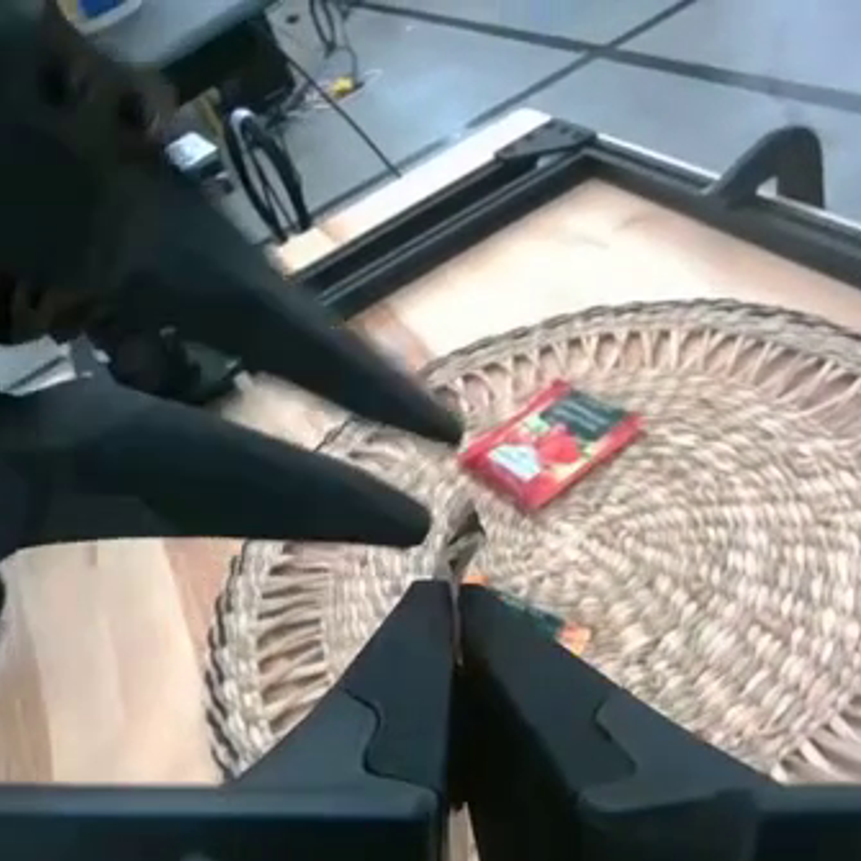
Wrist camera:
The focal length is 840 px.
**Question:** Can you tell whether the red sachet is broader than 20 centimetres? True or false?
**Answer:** false

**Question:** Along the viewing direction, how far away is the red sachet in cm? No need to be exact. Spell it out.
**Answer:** forty-three centimetres

